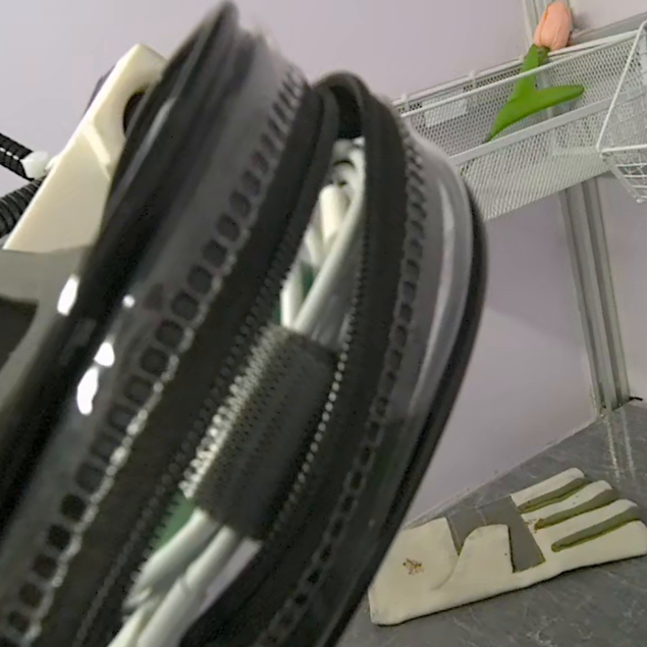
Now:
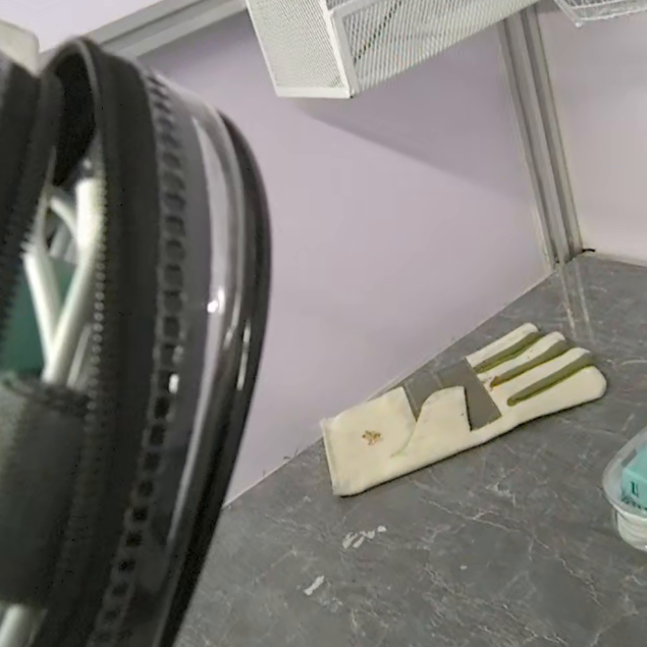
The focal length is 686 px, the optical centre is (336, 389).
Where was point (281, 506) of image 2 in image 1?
hidden
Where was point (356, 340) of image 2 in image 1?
hidden
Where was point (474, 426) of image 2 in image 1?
[517, 568]
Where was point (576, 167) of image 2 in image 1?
[627, 320]
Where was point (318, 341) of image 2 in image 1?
hidden
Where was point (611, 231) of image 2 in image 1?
out of view
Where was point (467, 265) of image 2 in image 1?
[515, 403]
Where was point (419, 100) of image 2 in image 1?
hidden
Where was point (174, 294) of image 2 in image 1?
moved
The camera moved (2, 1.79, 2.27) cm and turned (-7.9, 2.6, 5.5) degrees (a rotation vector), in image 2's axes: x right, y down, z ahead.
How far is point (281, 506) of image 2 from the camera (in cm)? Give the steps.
In image 1: hidden, so can't triangulate
Depth by eye ~ 63.4 cm
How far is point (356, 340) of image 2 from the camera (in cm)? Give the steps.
In image 1: hidden, so can't triangulate
Depth by eye ~ 74.5 cm
